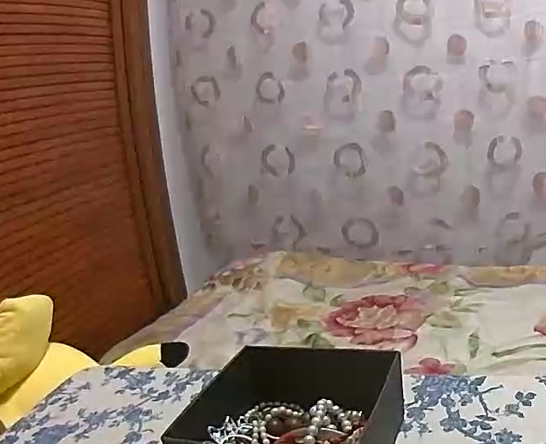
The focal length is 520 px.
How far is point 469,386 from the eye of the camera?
382 millimetres

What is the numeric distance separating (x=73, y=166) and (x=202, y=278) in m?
1.40

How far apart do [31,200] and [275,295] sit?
69.0 centimetres

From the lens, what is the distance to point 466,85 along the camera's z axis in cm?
197.0

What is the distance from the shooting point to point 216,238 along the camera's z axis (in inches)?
99.58

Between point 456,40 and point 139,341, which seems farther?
point 456,40

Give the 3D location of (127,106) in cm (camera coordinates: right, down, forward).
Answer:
(-42.0, -33.3, 142.0)

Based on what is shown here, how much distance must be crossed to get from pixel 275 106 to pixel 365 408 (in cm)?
201.9

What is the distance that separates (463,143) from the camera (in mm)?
2019

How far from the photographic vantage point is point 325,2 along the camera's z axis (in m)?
2.10

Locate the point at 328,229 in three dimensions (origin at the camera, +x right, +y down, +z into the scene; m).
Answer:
(0.245, 0.034, 2.311)

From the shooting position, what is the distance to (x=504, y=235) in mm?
2031

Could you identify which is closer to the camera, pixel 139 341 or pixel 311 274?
pixel 139 341

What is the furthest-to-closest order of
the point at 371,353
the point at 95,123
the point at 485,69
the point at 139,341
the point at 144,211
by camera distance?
the point at 485,69
the point at 144,211
the point at 95,123
the point at 139,341
the point at 371,353

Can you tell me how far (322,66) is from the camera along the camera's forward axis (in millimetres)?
2166

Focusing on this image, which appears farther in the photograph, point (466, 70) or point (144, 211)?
point (466, 70)

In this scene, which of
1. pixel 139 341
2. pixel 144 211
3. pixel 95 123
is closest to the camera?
pixel 139 341

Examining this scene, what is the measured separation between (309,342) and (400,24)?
1.47 meters

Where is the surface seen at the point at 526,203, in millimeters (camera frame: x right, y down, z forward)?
(1028, -105, 1967)

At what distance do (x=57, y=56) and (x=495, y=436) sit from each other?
1248mm

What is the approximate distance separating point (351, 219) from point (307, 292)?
2.899ft

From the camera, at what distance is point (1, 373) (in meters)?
0.67

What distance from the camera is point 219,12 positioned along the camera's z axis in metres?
2.27
